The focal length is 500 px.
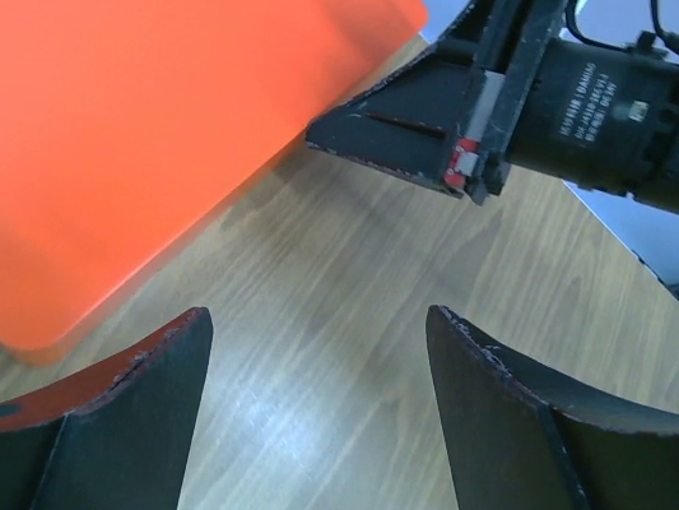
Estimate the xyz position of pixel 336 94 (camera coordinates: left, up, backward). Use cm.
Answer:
(0.2, 8.9, -27.8)

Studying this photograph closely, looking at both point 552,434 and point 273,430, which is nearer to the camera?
point 552,434

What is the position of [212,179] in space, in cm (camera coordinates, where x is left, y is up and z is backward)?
(5.9, 3.5, -22.7)

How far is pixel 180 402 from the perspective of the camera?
0.119 m

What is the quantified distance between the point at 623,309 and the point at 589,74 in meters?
0.300

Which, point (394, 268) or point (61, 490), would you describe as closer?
point (61, 490)

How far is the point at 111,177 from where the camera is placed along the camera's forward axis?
0.205 meters

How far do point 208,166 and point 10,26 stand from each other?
0.097 meters

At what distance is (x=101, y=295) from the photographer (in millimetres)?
191

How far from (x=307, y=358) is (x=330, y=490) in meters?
0.073

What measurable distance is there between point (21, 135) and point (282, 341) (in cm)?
16.5

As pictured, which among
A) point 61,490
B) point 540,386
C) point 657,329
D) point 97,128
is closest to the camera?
point 61,490

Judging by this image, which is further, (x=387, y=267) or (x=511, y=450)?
(x=387, y=267)

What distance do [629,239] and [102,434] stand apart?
56.0 centimetres

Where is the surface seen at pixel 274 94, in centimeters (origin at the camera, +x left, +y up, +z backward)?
(3.4, 8.3, -25.8)

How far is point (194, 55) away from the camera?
24.0 centimetres

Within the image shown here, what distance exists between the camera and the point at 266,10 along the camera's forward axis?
271 mm

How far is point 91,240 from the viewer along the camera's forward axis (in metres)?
0.195

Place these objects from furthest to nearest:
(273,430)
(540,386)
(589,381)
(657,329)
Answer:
(657,329) > (589,381) > (273,430) > (540,386)

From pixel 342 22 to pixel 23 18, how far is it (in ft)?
0.547

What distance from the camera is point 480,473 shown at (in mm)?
101

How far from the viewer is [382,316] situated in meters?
0.325

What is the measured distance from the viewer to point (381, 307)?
32.7 cm
